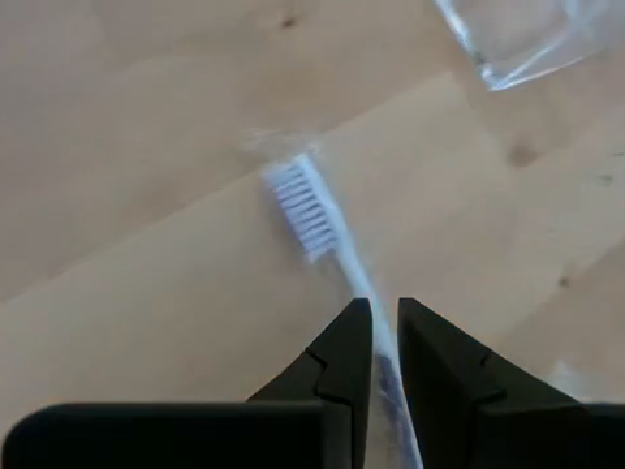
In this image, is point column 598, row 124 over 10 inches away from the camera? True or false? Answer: False.
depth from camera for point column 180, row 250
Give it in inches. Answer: 5.1 inches.
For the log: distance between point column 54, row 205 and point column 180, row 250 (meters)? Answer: 0.036 meters.
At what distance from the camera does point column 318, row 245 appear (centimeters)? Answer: 13.7 centimeters.
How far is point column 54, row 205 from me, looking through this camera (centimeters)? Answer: 12.4 centimeters.
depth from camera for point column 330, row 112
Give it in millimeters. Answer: 144 millimeters.
